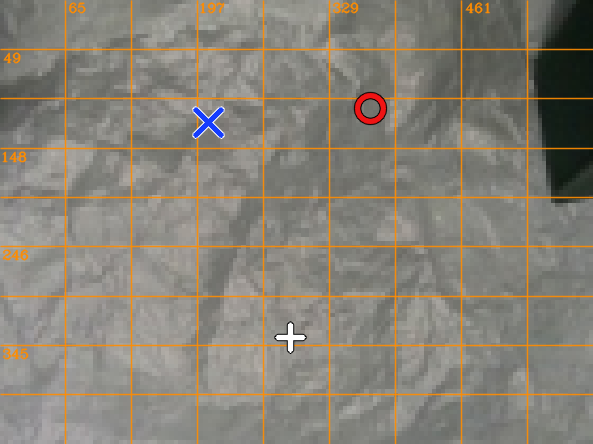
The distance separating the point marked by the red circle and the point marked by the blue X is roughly 1.1 inches.
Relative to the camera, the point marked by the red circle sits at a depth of 3.9 inches.
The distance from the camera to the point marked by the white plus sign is 4.8 inches.
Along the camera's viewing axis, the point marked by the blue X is 4.0 inches out.
